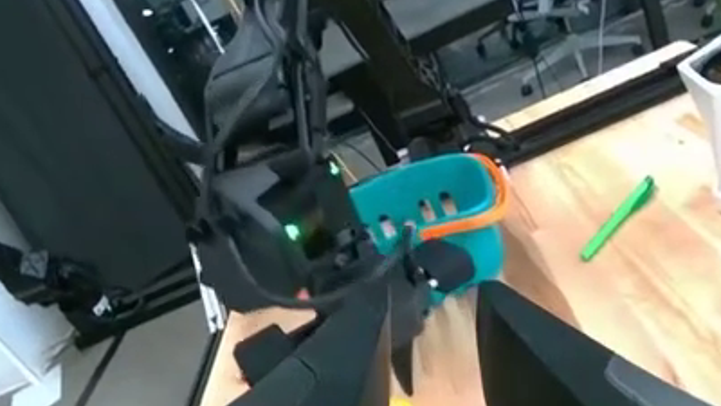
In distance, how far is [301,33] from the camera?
40.3 centimetres

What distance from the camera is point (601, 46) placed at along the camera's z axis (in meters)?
3.21

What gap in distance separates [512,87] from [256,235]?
10.715 ft

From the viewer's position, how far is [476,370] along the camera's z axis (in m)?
0.51

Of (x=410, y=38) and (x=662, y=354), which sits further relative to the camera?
(x=410, y=38)

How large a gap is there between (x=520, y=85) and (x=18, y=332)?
3044mm

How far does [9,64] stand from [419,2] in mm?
2534

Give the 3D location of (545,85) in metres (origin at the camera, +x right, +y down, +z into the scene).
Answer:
(1.042, -0.660, 3.251)

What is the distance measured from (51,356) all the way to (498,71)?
302.0cm

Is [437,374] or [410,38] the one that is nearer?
[437,374]

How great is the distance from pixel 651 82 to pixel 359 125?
0.62 m

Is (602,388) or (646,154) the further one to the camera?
(646,154)

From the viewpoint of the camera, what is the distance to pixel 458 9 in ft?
3.92

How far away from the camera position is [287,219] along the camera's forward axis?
34.4 centimetres

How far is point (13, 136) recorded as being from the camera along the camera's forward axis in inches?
118.06

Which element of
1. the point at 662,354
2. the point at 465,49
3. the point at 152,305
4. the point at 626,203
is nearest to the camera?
the point at 662,354

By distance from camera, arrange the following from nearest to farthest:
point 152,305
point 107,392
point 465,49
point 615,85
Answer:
point 615,85, point 152,305, point 107,392, point 465,49

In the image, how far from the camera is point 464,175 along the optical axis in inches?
26.09

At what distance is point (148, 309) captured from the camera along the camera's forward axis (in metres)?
0.91

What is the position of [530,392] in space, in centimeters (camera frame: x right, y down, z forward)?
(2.3, 2.5, 7.7)

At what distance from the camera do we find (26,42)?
3.13m

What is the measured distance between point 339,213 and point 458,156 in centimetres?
33.1

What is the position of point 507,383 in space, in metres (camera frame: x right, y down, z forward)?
(0.022, 0.027, 0.086)
